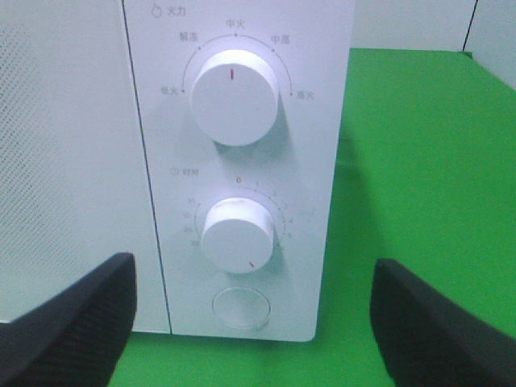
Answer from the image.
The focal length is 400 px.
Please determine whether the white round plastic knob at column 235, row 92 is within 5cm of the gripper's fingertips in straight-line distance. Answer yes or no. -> No
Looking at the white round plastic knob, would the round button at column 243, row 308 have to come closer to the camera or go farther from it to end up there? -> closer
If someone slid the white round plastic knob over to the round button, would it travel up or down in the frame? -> down
